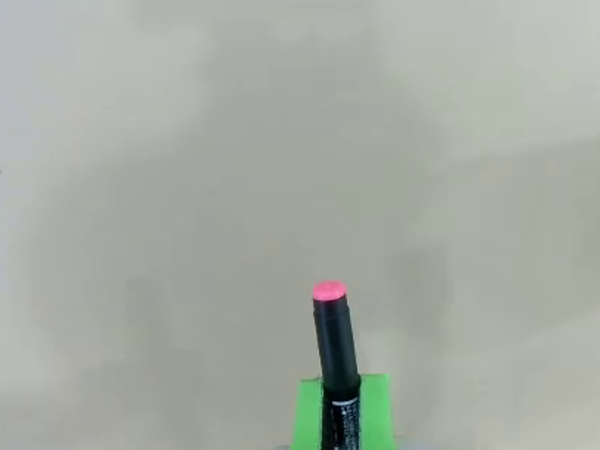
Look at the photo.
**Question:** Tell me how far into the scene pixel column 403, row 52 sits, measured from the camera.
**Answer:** Close to 17.5 centimetres.

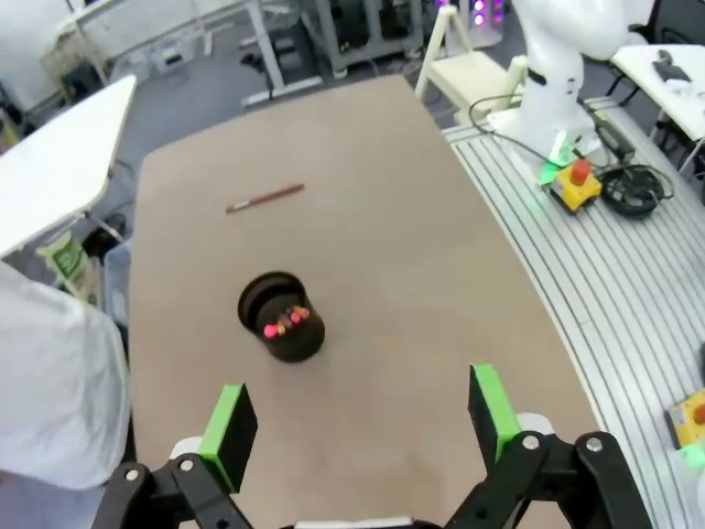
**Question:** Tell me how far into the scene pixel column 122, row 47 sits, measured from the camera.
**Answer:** Close to 310.0 centimetres.

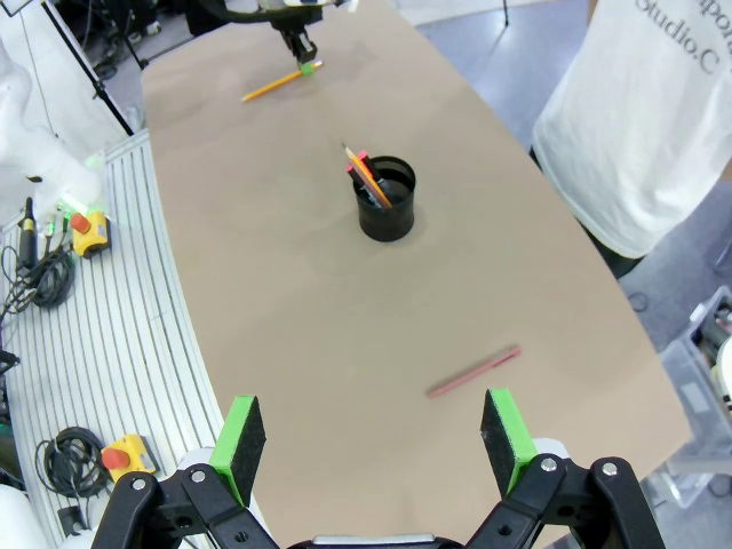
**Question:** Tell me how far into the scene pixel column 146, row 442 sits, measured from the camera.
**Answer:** Close to 65.4 centimetres.

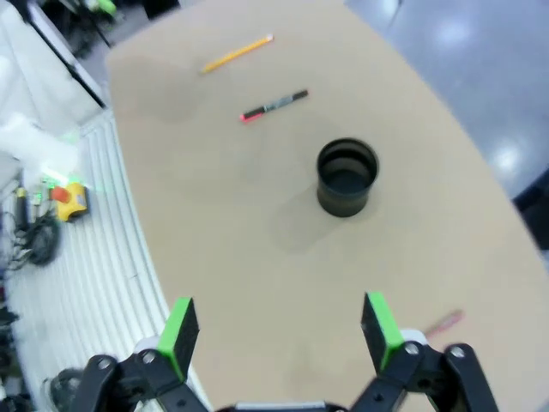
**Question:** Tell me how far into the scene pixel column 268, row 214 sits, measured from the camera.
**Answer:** Close to 49.6 centimetres.

